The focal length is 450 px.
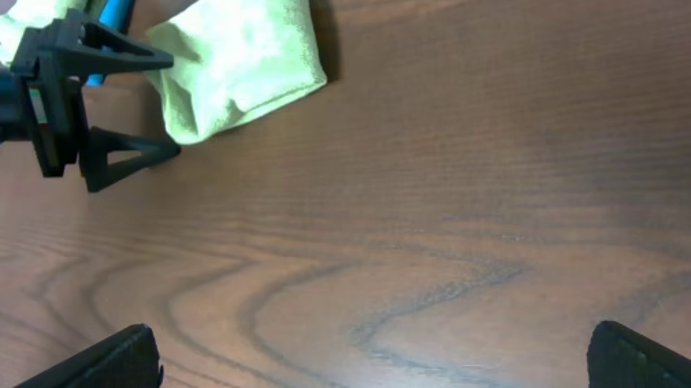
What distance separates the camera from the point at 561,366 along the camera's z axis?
213mm

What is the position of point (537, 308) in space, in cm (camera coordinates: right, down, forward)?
(10.0, 6.0, 22.6)

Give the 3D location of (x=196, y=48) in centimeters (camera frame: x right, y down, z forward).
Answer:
(-12.2, -12.0, 37.2)

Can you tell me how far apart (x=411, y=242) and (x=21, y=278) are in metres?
0.474

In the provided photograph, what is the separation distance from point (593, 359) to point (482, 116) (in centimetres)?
19.9

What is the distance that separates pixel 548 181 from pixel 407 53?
13.5 cm

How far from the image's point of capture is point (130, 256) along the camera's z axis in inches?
16.47

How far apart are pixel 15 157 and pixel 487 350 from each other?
639 millimetres

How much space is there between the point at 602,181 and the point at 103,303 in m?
0.425

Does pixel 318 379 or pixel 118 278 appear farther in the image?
pixel 118 278

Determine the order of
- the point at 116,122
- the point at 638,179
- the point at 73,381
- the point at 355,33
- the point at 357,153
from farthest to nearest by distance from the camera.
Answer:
1. the point at 116,122
2. the point at 355,33
3. the point at 357,153
4. the point at 638,179
5. the point at 73,381

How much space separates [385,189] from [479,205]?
6.5cm

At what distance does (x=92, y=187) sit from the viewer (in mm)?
381

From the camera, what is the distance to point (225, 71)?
1.156 feet

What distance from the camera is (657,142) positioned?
0.708ft

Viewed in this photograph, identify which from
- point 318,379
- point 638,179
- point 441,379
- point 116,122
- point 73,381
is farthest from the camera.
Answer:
point 116,122

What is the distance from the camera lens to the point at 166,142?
1.365ft

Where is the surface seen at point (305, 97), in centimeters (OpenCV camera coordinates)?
(-3.1, -7.6, 35.2)

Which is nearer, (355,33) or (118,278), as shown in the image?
(355,33)

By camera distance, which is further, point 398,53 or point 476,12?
point 398,53

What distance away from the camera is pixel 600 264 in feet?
0.708

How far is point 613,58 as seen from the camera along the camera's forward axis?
0.237 meters

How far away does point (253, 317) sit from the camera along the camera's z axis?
324 millimetres
